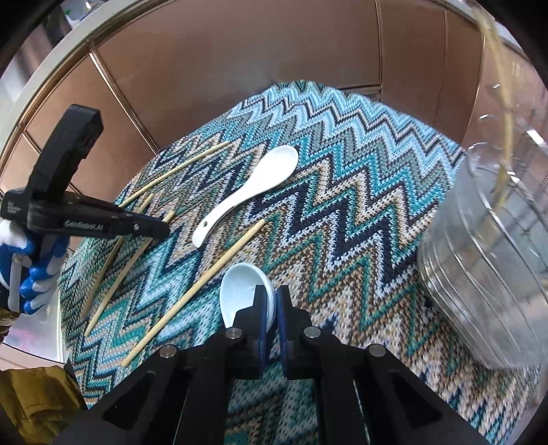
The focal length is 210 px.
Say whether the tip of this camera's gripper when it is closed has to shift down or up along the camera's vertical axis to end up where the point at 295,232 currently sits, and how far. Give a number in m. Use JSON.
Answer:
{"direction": "up", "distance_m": 0.041}

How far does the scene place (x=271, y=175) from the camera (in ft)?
0.659

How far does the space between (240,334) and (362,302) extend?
9.9 cm

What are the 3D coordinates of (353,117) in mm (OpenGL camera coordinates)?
(117, 170, -244)

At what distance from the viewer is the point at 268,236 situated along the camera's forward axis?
0.584 feet

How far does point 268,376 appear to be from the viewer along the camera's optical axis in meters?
0.122

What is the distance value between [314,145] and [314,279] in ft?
0.522

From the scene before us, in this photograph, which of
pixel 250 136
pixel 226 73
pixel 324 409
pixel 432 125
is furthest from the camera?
pixel 432 125

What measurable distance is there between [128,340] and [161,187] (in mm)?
194

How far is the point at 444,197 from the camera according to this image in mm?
158

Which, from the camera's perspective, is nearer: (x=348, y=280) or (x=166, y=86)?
(x=348, y=280)

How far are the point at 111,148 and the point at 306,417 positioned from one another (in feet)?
1.783

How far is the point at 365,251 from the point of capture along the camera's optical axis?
152mm

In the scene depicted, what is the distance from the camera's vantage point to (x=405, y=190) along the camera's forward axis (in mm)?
172

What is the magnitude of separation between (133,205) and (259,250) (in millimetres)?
206

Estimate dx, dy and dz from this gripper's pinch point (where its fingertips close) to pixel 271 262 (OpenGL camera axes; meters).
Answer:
(0.000, 0.018, -0.036)

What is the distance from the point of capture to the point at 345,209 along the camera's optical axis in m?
0.175

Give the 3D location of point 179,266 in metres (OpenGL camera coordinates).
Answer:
(-0.084, -0.026, -0.181)

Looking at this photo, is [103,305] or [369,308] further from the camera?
[103,305]

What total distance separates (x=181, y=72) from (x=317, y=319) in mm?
432

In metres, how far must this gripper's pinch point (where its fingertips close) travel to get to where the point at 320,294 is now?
0.038

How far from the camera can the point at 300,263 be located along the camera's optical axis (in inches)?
6.30

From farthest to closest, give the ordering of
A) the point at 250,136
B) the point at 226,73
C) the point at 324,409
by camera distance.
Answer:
the point at 226,73 → the point at 250,136 → the point at 324,409

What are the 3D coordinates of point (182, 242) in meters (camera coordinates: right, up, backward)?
(-0.087, -0.004, -0.194)

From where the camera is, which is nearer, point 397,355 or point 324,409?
point 324,409

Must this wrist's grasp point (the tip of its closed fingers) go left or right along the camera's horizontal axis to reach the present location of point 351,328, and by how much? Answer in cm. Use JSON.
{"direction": "right", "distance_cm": 5.4}

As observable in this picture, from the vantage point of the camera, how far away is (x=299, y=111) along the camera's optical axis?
27.2 cm
